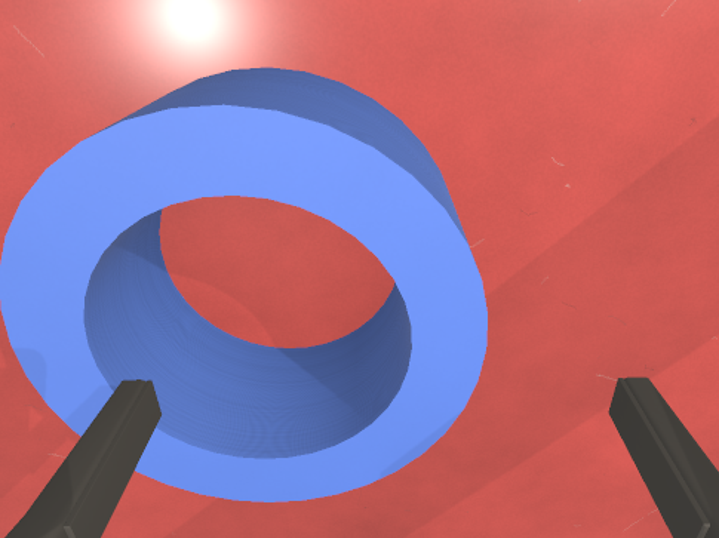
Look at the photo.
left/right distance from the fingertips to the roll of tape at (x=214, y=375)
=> Left by 52 millimetres.
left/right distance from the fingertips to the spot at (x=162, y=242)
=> Left by 69 millimetres.
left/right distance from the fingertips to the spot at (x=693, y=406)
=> Right by 119 millimetres.
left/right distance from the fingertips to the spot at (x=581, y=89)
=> Right by 54 millimetres.
